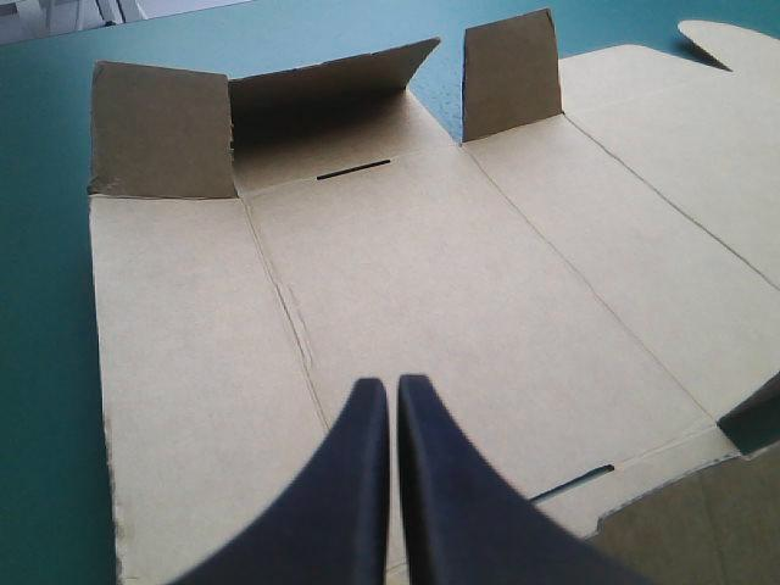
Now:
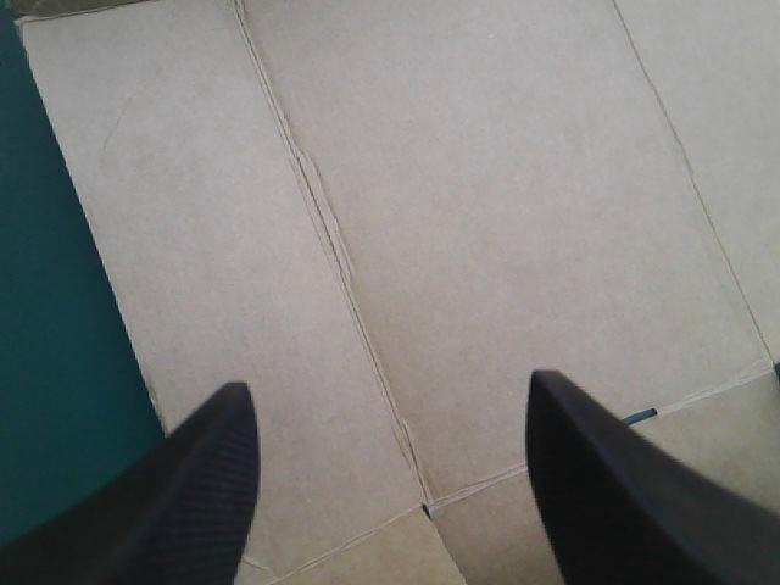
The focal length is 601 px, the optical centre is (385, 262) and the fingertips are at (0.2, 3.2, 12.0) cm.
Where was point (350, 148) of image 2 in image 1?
[319, 279]
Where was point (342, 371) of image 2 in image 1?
[294, 434]
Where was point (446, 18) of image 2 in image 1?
[394, 212]
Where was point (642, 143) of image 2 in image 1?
[549, 272]
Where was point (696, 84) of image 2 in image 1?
[581, 240]
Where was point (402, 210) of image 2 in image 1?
[359, 316]
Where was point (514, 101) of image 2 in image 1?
[446, 251]
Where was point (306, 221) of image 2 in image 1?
[278, 324]
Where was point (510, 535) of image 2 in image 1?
out of view
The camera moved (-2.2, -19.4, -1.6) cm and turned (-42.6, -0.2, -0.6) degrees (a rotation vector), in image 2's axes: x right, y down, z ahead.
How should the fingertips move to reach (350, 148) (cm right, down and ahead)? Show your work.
Same point in image 1: (319, 279)
Lens distortion: small
Without the rotation = (319, 279) rotated by (42.6, 0.2, 0.6) degrees = (303, -261)
Parallax in y = -261 - 148 = -409 px
Pixels from centre = -261 - 262 = -523 px
Depth = (focal length · move down - pixels from centre · move ahead) / parallax = (601 · (-19.4) - (-523) · (-1.6)) / (-409) = (-11659.4 - 836.8) / (-409) = -12496.2 / (-409) = 30.6 cm
Right of the camera = (x - centre x) · depth / focal length = (350 - 385) · 30.6 / 601 = -1.8 cm
Down from the camera = (y - centre y) · depth / focal length = (148 - 262) · 30.6 / 601 = -5.8 cm
Offset = (right, down, depth) - fingertips = (-1.8, -5.8, 30.6) - (0.2, 3.2, 12.0) = (-2.0, -9.0, 18.6) cm
Between the fingers? no
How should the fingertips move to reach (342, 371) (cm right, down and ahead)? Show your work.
Same point in image 1: (294, 434)
Lens distortion: small
Without the rotation = (294, 434) rotated by (42.6, 0.2, 0.6) degrees = (290, -40)
Parallax in y = -40 - 371 = -411 px
Pixels from centre = -40 - 262 = -302 px
Depth = (focal length · move down - pixels from centre · move ahead) / parallax = (601 · (-19.4) - (-302) · (-1.6)) / (-411) = (-11659.4 - 483.2) / (-411) = -12142.6 / (-411) = 29.5 cm
Right of the camera = (x - centre x) · depth / focal length = (342 - 385) · 29.5 / 601 = -2.1 cm
Down from the camera = (y - centre y) · depth / focal length = (371 - 262) · 29.5 / 601 = 5.4 cm
Offset = (right, down, depth) - fingertips = (-2.1, 5.4, 29.5) - (0.2, 3.2, 12.0) = (-2.3, 2.2, 17.5) cm
Between the fingers? no
